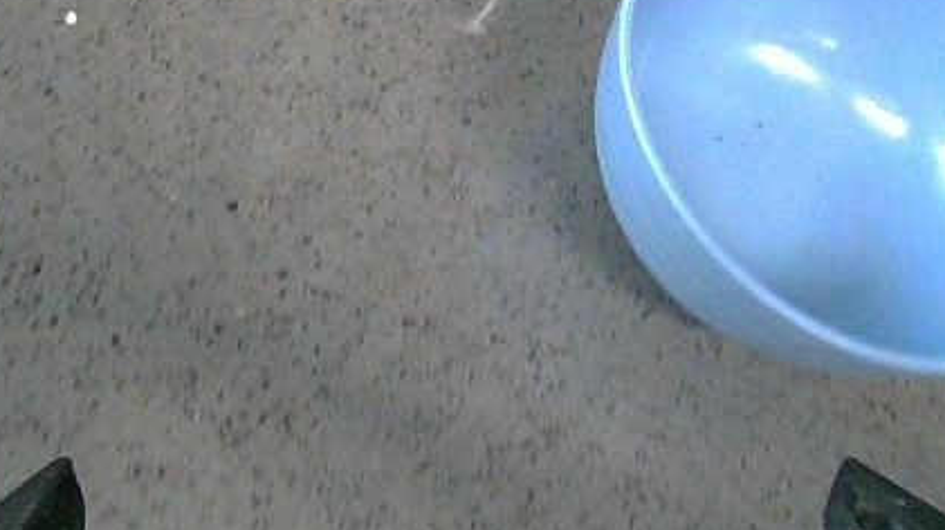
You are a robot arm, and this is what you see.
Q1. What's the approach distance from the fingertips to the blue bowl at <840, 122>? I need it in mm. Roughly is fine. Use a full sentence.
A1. Projected onto the approach axis, the distance from the fingertips to the blue bowl at <840, 122> comes to 188 mm.

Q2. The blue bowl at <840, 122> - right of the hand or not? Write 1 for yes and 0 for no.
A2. 1

